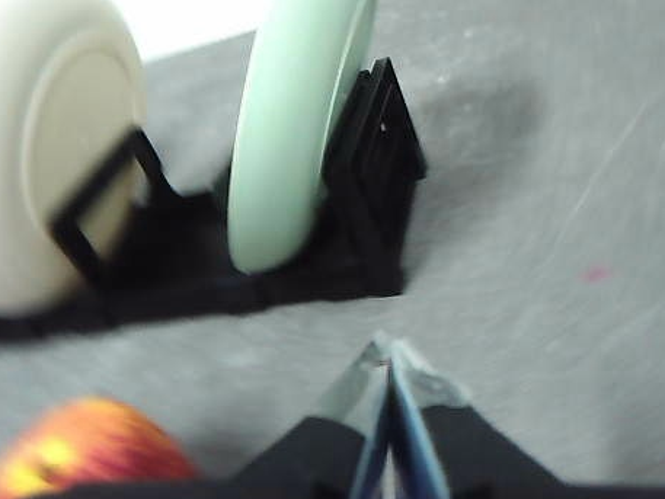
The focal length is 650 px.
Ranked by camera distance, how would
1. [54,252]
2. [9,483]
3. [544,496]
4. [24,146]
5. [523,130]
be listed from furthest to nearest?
[523,130] → [54,252] → [24,146] → [9,483] → [544,496]

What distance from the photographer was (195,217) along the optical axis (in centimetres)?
46.4

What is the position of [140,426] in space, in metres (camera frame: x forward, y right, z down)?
(0.243, -0.067, 0.063)

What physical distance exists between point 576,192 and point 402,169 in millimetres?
99

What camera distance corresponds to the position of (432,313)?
0.311 meters

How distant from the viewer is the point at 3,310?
14.36 inches

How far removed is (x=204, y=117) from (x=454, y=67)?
254 millimetres

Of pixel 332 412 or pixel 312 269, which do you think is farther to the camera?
pixel 312 269

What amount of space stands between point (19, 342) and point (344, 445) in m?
0.395

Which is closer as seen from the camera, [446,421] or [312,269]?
[446,421]

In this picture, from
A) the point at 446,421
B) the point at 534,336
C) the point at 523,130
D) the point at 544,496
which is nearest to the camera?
the point at 544,496

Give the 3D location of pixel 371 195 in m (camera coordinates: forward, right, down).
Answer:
(0.315, 0.019, -0.026)

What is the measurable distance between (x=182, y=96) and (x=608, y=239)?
20.41 inches

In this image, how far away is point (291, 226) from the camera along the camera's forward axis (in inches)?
11.40

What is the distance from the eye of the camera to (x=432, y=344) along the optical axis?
296 millimetres

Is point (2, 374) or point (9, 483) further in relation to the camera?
point (2, 374)

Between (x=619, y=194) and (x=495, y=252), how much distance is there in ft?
0.228

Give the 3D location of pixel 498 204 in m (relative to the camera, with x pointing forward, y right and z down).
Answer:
(0.355, 0.091, -0.025)

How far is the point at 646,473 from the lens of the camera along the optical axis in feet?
0.696

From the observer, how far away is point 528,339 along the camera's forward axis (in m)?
0.275

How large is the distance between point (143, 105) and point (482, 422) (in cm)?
39.9

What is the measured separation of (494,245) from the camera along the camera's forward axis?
330 millimetres

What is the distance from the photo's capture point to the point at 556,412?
0.243 metres
